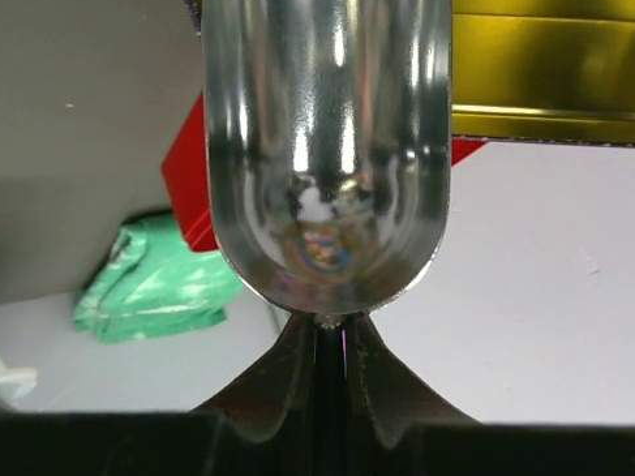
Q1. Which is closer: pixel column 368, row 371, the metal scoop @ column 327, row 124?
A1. pixel column 368, row 371

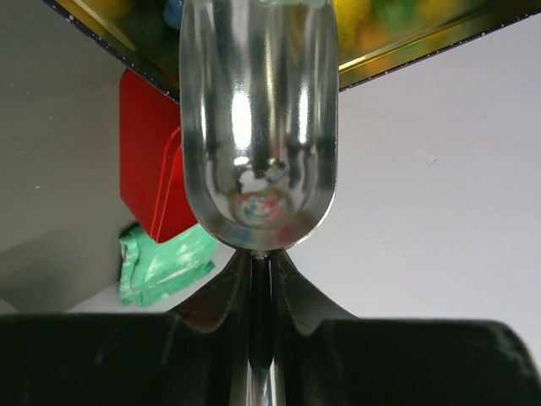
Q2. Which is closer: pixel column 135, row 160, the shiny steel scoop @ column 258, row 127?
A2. the shiny steel scoop @ column 258, row 127

